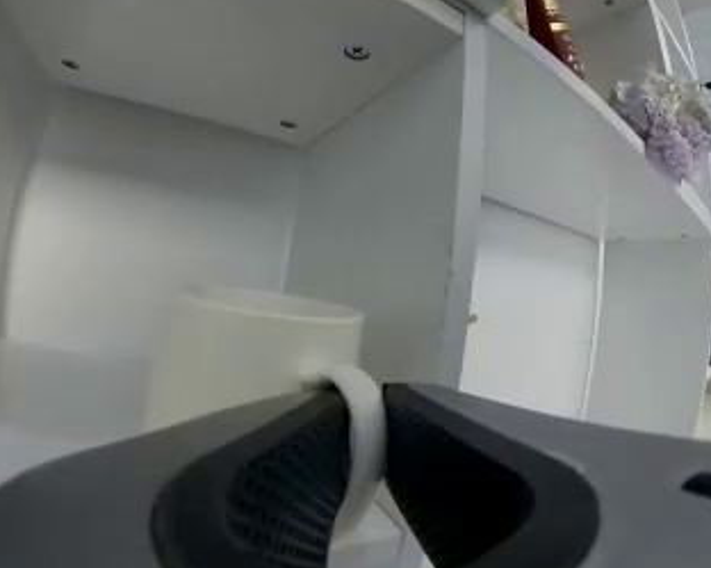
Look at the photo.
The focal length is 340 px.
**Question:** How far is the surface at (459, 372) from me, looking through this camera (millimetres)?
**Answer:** 142 mm.

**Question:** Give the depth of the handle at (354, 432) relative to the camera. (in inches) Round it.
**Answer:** 4 in.

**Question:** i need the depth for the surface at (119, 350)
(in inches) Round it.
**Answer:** 11 in.

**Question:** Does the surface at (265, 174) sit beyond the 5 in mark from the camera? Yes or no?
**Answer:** Yes.

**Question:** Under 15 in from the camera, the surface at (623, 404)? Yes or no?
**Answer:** No.

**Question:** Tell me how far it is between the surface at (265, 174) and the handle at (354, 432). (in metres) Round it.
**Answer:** 0.28 m.

